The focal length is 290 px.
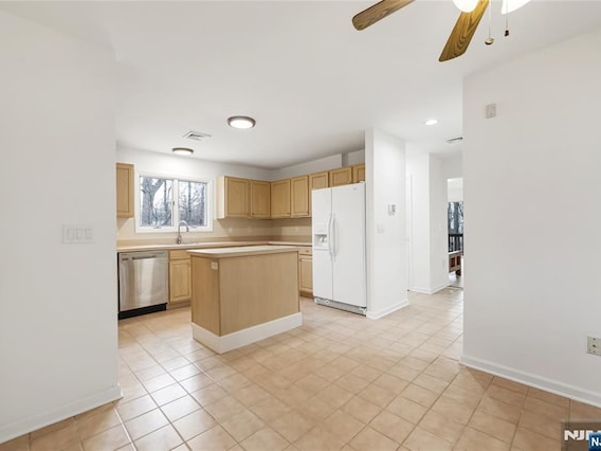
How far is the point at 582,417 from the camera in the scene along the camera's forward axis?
1.89m

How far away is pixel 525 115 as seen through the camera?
7.53ft

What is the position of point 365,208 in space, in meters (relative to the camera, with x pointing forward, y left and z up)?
(3.99, -0.89, 0.24)

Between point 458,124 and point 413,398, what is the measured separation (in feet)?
10.9

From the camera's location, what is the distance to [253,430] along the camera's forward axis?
1710 mm

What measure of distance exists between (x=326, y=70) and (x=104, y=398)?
119 inches

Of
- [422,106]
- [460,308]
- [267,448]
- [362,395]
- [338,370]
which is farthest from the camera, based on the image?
[460,308]

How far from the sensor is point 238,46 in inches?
81.4

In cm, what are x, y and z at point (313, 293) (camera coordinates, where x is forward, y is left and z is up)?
(462, -20, -110)

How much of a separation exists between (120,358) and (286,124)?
125 inches

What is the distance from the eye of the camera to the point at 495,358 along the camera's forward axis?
243 cm

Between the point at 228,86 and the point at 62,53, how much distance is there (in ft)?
4.02

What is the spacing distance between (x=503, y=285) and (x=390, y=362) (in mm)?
1144

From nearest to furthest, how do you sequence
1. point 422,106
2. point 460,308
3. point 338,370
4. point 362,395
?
1. point 362,395
2. point 338,370
3. point 422,106
4. point 460,308

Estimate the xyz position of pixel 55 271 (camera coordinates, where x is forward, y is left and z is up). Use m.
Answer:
(1.80, 1.60, -0.30)

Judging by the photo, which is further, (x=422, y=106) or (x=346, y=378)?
(x=422, y=106)

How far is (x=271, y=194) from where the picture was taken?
244 inches

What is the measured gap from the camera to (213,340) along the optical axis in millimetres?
2836

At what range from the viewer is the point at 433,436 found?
66.3 inches

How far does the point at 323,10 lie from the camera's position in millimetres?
1747

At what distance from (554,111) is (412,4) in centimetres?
138

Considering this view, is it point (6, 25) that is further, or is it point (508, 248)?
point (508, 248)

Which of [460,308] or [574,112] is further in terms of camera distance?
[460,308]
